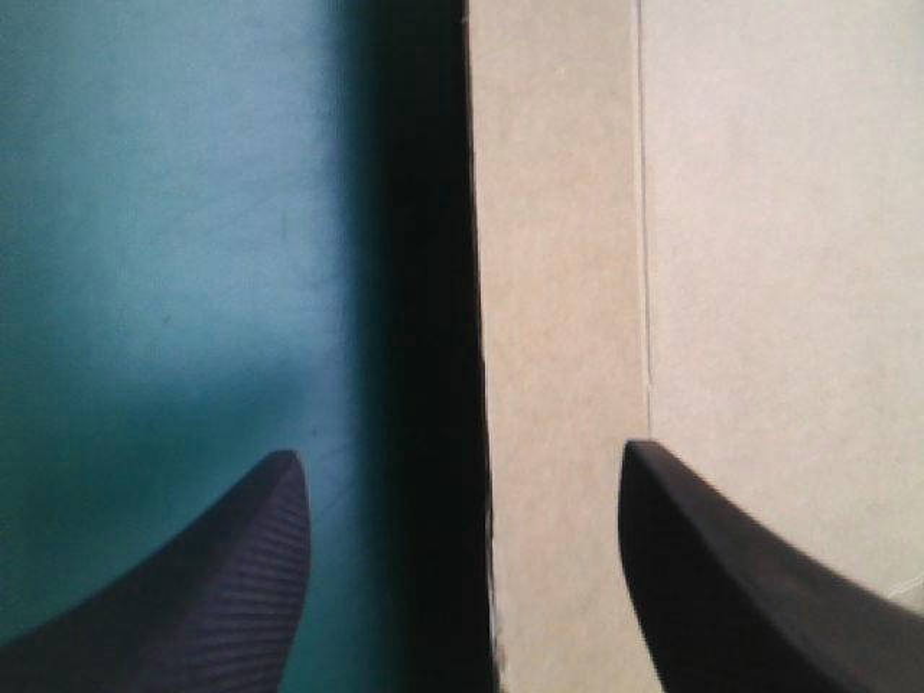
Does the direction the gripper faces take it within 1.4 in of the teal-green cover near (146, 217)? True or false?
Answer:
False.
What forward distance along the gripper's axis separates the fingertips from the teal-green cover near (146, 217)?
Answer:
2.6 in.
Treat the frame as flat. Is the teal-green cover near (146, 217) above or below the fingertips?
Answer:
Above.
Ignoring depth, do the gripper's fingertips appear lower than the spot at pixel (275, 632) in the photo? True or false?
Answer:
False.
